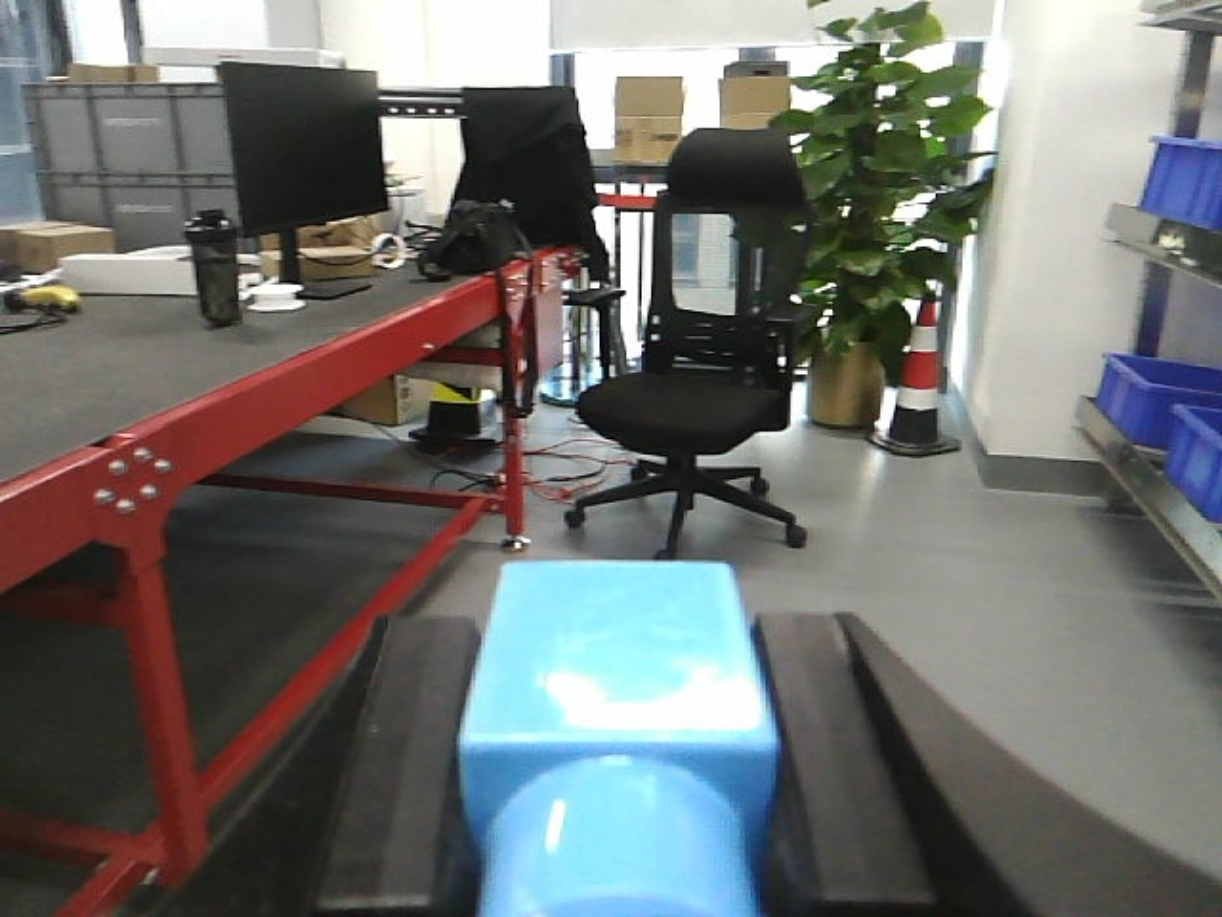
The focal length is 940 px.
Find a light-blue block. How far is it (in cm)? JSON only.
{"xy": [617, 740], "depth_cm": 9.8}
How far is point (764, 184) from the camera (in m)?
2.553
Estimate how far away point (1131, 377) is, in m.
2.265
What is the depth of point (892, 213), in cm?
311.4
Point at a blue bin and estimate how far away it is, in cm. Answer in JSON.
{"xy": [1186, 170], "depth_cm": 198.4}
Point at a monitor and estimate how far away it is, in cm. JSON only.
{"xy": [302, 123], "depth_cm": 191.1}
